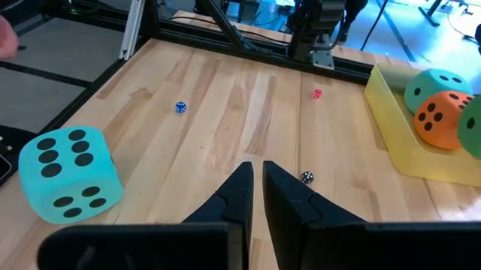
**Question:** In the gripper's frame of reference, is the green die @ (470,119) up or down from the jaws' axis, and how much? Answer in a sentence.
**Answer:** Move 2.1 inches down.

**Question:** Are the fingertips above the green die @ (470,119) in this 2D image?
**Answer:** No.

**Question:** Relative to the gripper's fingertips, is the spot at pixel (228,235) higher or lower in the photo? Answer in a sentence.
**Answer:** The spot at pixel (228,235) is lower in the photo.

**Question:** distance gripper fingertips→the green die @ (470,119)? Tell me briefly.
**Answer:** Around 16.7 inches to the green die @ (470,119).

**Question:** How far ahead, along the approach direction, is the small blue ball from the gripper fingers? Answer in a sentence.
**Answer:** It's 12.6 inches.

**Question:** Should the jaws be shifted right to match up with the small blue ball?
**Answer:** No

